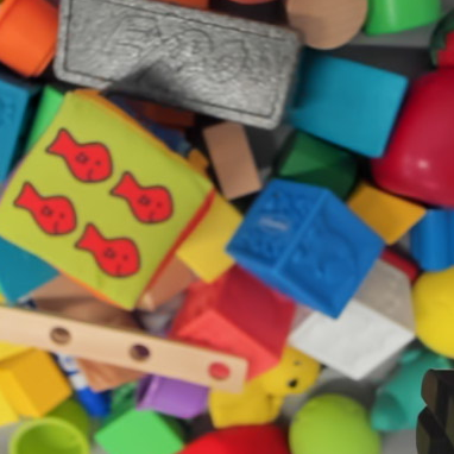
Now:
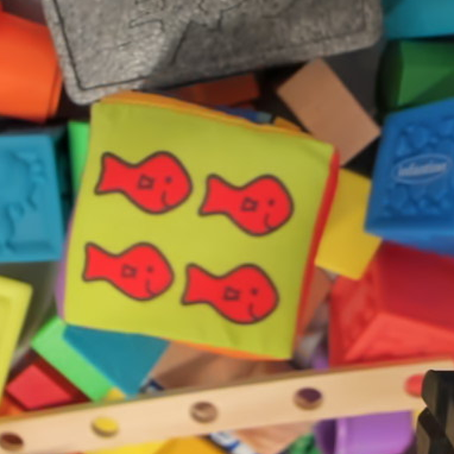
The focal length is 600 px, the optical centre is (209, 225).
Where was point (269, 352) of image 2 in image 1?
[118, 300]
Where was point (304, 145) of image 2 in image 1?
[194, 178]
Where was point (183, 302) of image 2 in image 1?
[76, 246]
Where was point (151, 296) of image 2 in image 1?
[55, 233]
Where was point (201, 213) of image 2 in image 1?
[111, 193]
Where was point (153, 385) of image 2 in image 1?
[30, 303]
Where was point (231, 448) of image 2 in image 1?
[70, 374]
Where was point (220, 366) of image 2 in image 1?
[88, 306]
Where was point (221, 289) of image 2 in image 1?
[104, 247]
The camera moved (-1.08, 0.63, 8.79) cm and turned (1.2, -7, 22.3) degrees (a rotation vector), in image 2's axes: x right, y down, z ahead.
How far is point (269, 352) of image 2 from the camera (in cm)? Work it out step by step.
Match in image 1: (118, 300)
Lens distortion: small
With the camera's turn undone = (118, 300) rotated by (-1.2, 7, -22.3) degrees = (227, 327)
Disparity in x = 227 − 269 = -42 px
Pixels from centre = 227 − 209 = 18 px
Depth = (focal length × move right − pixels from centre × move ahead) ÷ disparity = (600 × (-1.08) − 18 × 8.79) ÷ (-42) = (-648 − 158.22) ÷ (-42) = -806.22 ÷ (-42) = 19.2 cm
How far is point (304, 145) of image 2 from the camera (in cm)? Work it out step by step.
Match in image 1: (194, 178)
Lens distortion: small
With the camera's turn undone = (194, 178) rotated by (-1.2, 7, -22.3) degrees = (251, 185)
Disparity in x = 251 − 304 = -53 px
Pixels from centre = 251 − 209 = 42 px
Depth = (focal length × move right − pixels from centre × move ahead) ÷ disparity = (600 × (-1.08) − 42 × 8.79) ÷ (-53) = (-648 − 369.18) ÷ (-53) = -1017.18 ÷ (-53) = 19.2 cm
